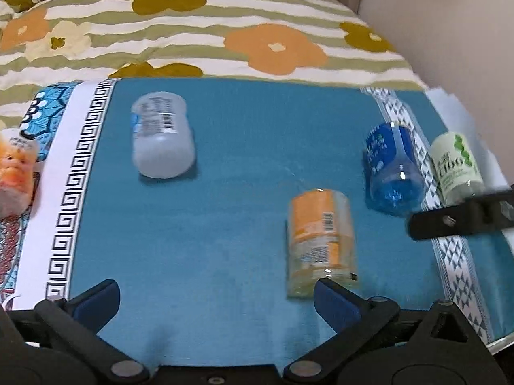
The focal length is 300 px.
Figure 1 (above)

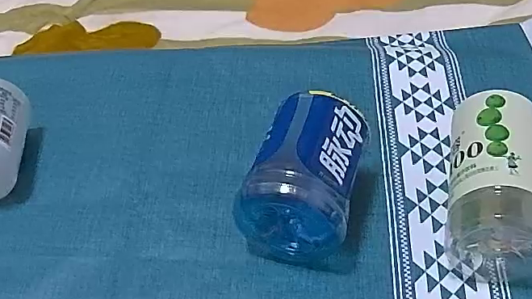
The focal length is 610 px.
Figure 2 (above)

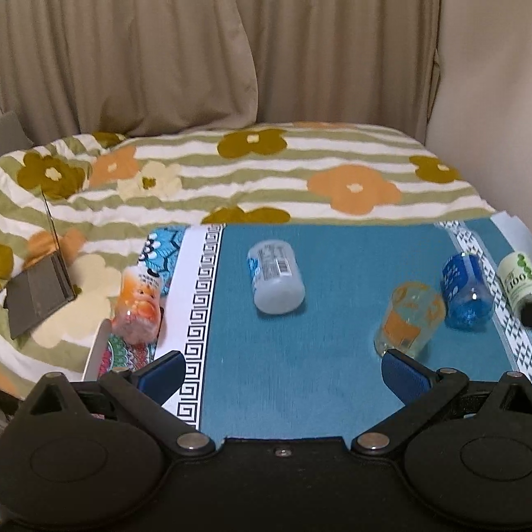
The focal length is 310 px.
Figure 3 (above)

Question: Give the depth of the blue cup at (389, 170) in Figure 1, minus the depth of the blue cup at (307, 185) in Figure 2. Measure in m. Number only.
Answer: -0.056

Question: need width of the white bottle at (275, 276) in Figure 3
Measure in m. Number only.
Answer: 0.055

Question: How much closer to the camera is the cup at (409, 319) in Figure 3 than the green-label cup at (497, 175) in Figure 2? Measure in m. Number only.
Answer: 0.043

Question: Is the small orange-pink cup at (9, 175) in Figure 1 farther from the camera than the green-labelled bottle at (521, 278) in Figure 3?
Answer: No.

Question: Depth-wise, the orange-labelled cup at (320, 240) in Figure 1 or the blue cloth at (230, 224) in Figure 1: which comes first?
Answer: orange-labelled cup

